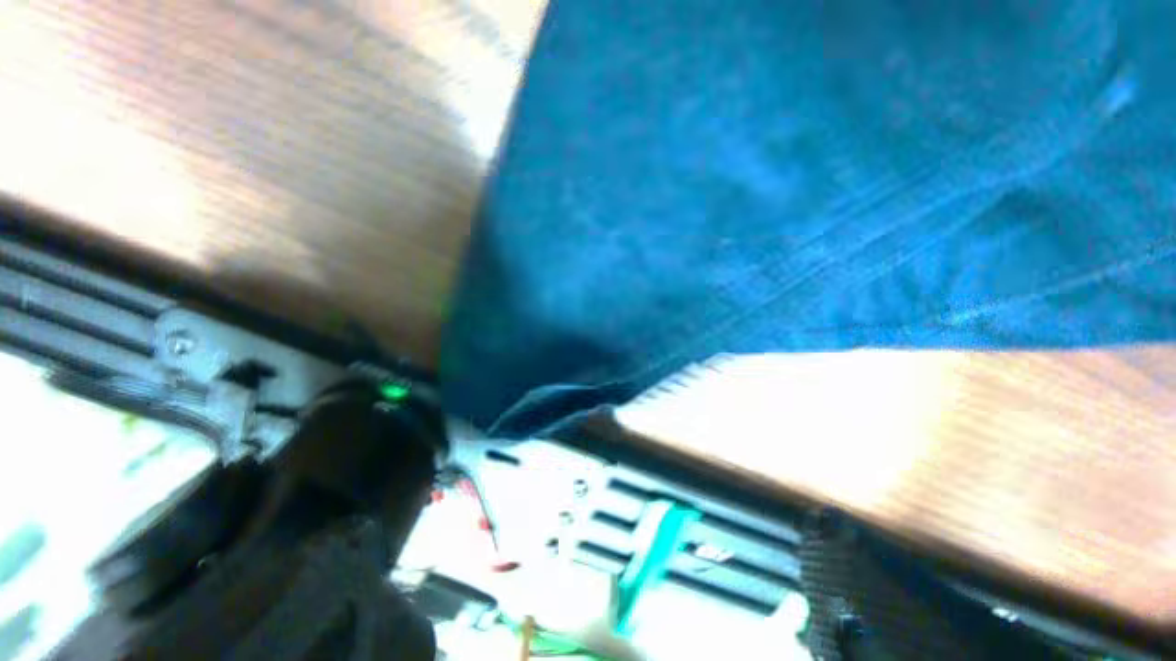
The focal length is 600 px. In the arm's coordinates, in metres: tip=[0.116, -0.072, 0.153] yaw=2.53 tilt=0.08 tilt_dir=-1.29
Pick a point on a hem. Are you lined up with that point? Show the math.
Hem: pixel (864, 224)
Going straight down, the gripper lands at: (616, 259)
Gap right in the picture ≈ 0.094 m
Gap up in the picture ≈ 0.018 m
Picture right, in the arm's axes = (cos(yaw), sin(yaw)) = (cos(2.53), sin(2.53)) = (-0.819, 0.574)
Picture up, in the arm's axes = (-sin(yaw), cos(yaw)) = (-0.574, -0.819)
Move = gap right · picture right + gap up · picture up = 0.094 · (-0.819, 0.574) + 0.018 · (-0.574, -0.819) = (-0.087, 0.039) m
Target = tip + move = (0.116, -0.072) + (-0.087, 0.039) = (0.029, -0.033) m
Distance to move = √((-0.087)² + 0.039²) = 0.095 m
Lined up (within 0.02 m)? 0.095 ≥ 0.02, so no
